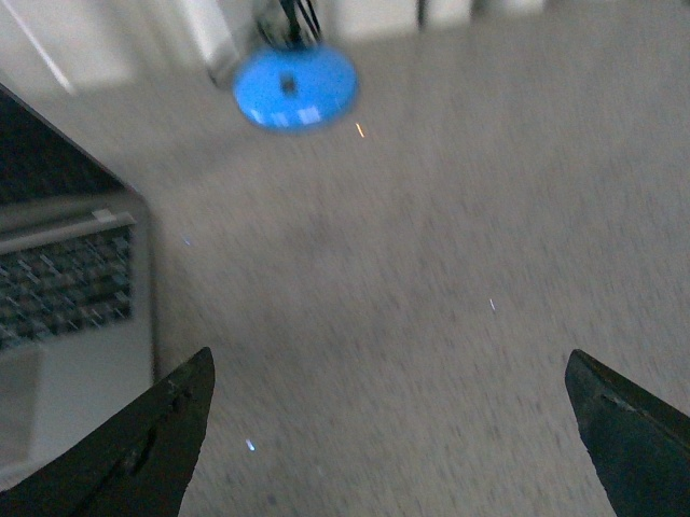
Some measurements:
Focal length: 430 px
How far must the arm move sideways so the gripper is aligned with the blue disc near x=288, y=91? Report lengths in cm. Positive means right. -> -6.8
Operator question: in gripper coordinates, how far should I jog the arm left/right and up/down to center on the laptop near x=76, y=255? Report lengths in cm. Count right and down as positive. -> [-24.2, 10.9]
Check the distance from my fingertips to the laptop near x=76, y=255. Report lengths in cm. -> 36.3
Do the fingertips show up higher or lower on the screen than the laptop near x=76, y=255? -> lower
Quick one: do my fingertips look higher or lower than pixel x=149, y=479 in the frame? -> higher
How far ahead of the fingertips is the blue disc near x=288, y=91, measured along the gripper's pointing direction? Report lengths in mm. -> 395
